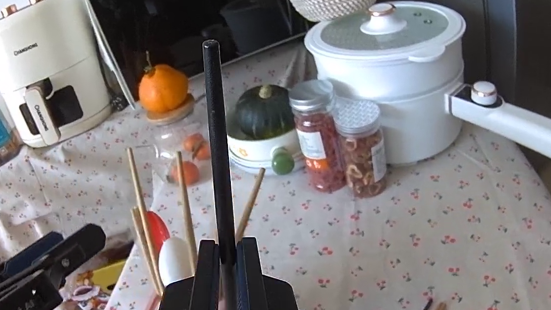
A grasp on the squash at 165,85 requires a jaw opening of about 7.6 centimeters.
